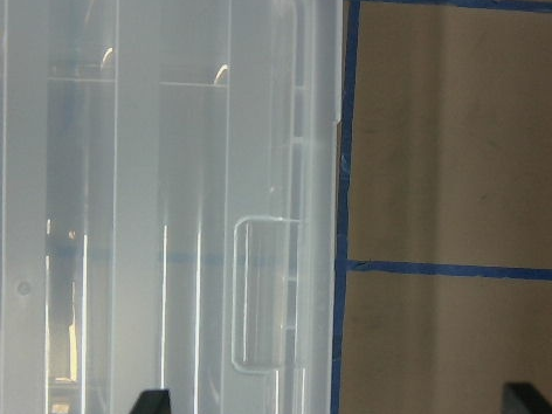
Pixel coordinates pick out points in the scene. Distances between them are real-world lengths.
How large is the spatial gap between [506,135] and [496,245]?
98mm

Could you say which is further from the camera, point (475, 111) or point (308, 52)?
point (475, 111)

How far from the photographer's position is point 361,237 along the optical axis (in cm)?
47.5

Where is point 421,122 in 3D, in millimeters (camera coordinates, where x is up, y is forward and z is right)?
(75, 471, 128)

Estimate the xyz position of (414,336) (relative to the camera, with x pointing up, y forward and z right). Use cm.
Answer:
(-11.5, 47.8, 12.3)

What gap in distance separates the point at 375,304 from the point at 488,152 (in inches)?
6.60

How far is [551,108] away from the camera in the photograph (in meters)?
0.470

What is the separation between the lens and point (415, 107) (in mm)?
471

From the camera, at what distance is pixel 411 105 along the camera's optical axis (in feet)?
1.545

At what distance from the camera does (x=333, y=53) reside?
11.94 inches

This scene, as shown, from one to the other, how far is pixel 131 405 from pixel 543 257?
0.373 m

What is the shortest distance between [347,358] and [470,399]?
0.383ft

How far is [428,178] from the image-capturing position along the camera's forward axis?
1.551ft

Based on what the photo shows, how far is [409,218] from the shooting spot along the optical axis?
47.4cm

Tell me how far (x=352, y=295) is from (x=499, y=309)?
0.435 feet

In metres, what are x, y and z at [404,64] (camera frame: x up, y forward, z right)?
(0.125, 0.470, 0.113)

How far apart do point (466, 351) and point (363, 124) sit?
0.728 feet

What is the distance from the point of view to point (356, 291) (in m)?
0.477

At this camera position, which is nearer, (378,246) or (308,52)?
(308,52)

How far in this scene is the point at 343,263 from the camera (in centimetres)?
47.6
